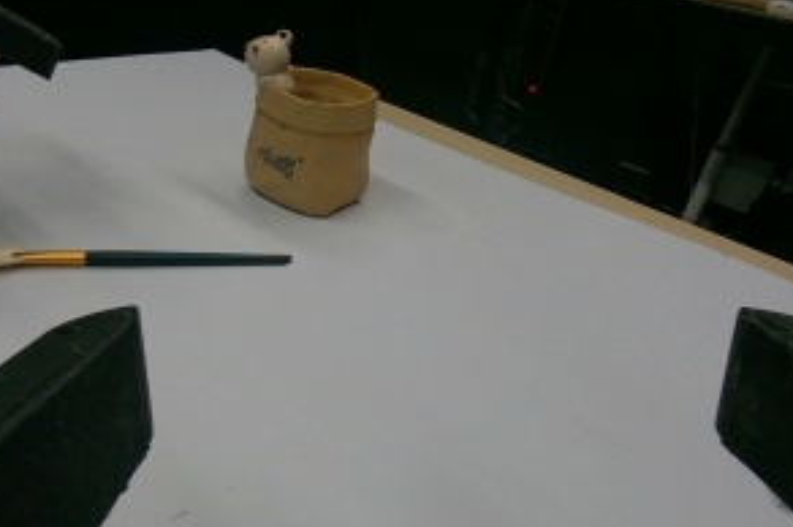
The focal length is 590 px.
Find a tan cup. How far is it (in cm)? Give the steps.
Pixel: (313, 123)
Opposite edges: (249, 129), (367, 153)
Span in pixels = sqrt((367 - 249)^2 + (153 - 129)^2) = 120 px
True span ≈ 7.8 cm
Distance = focal length * true span / span in pixels = 590 * 7.8 / 120 = 38.4 cm
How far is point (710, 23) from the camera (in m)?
1.07
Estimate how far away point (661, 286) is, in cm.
37.1
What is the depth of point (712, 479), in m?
0.24
